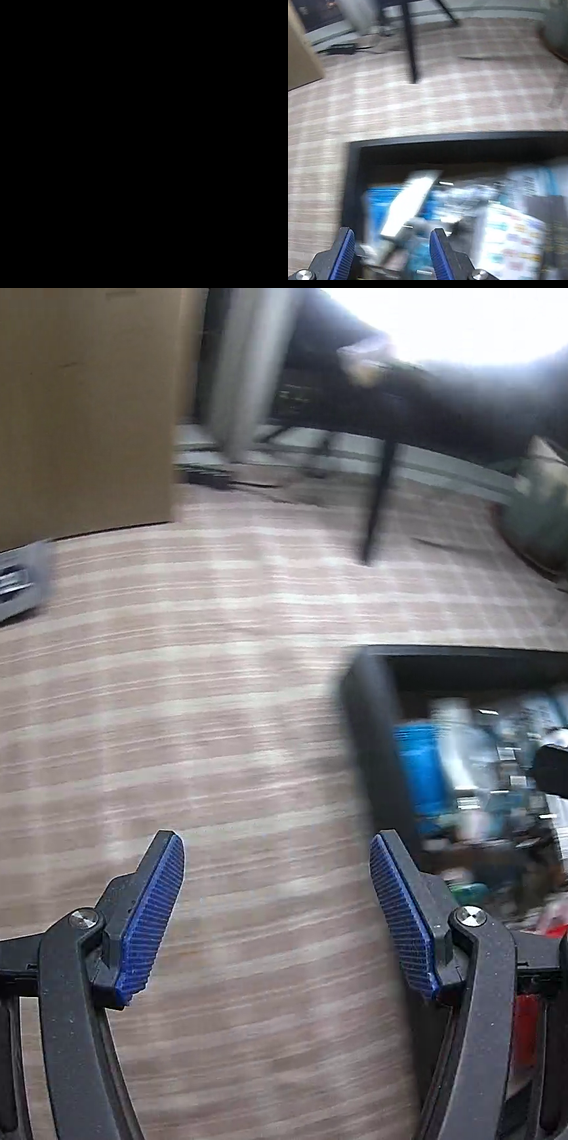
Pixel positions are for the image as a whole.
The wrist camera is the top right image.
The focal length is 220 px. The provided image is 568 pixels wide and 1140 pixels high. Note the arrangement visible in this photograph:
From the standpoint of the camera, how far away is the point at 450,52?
33.1cm

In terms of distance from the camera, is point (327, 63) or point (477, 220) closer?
point (477, 220)

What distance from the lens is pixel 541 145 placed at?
0.682 feet

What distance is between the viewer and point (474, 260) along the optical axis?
140mm

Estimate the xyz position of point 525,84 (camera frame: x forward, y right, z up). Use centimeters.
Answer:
(28.8, 13.9, 8.1)

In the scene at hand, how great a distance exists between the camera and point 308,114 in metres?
0.313

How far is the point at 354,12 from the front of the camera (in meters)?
0.345

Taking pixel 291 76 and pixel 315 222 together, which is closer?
pixel 315 222

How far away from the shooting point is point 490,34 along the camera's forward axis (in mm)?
346

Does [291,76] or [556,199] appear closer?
[556,199]

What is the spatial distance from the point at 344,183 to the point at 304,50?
0.244 meters

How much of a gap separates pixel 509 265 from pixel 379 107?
0.802ft

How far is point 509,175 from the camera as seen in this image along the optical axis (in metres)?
0.222

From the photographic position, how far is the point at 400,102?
29.5 cm

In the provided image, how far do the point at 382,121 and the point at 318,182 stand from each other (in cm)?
11.4

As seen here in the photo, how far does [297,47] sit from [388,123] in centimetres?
20.3

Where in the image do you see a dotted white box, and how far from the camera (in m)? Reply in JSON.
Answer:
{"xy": [513, 245], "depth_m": 0.143}

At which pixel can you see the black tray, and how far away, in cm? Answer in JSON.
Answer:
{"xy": [351, 188], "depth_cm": 20.0}

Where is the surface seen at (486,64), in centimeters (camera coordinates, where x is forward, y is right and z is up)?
(31.2, 8.8, 11.3)
